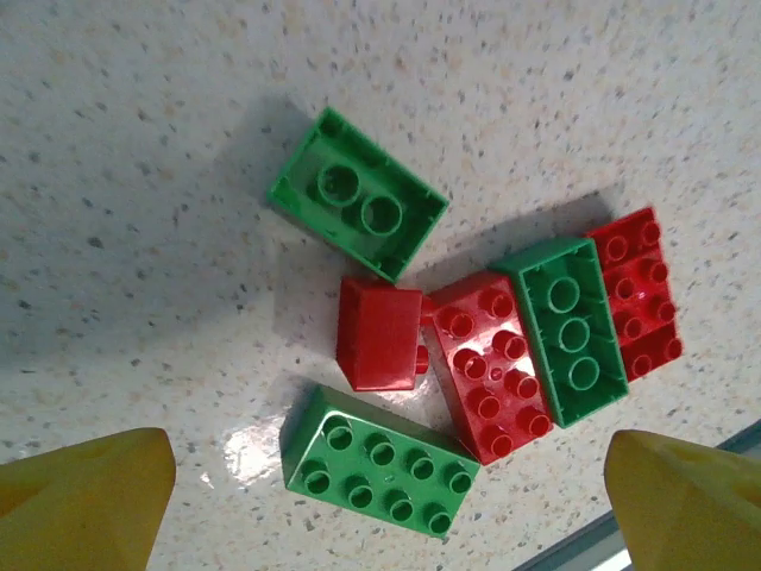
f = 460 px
Compute the left/right, up/down and forward/back components of the move to the green eight-stud brick at 381,462, in the hand frame. Use a full sentence.
Measured from the fingertips in the gripper frame, the green eight-stud brick at 381,462 lies 0.2 cm to the left, 5.0 cm down and 4.3 cm forward.
What's the horizontal offset of the small red brick at 381,334 from the tool tip in this view? Use a full sentence.
The off-center distance of the small red brick at 381,334 from the gripper centerline is 0.2 cm to the left.
If the end effector travels 2 cm straight along where it's pointed, does it stop short of the small red brick at 381,334? True or false?
true
